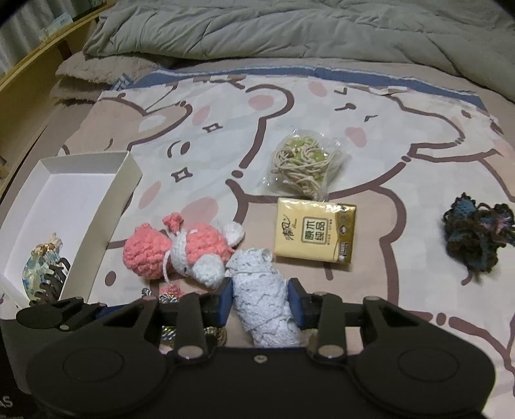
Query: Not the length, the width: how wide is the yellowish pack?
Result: About 6.9 centimetres
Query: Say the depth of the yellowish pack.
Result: About 20.8 centimetres
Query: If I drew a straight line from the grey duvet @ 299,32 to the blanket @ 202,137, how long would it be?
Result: About 39.9 centimetres
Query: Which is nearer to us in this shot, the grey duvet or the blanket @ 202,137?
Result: The blanket
